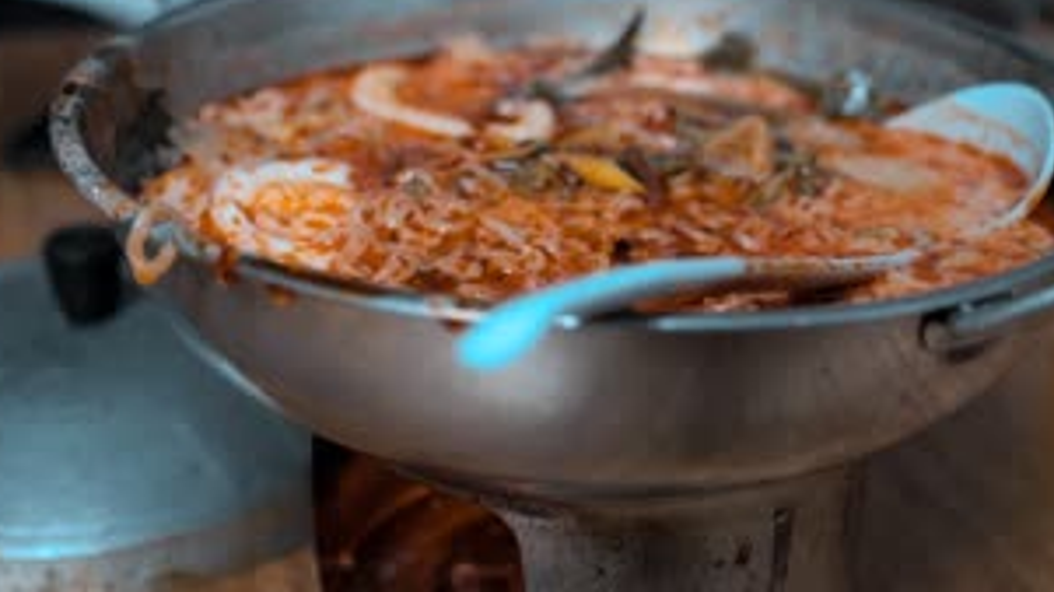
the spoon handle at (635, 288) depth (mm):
559
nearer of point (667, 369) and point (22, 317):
point (667, 369)
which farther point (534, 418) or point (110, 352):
point (110, 352)
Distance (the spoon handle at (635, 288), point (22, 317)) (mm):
330
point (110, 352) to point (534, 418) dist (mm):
260
